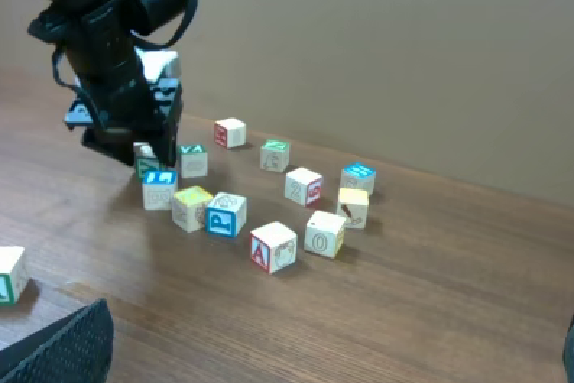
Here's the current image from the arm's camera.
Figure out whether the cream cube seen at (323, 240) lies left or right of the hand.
left
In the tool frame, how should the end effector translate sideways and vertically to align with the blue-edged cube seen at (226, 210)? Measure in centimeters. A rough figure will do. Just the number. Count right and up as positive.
(-11, -15)
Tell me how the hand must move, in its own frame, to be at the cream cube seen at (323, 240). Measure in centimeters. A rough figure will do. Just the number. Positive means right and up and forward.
(-2, -17, 28)
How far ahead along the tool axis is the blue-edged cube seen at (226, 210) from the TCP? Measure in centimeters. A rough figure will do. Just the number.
30
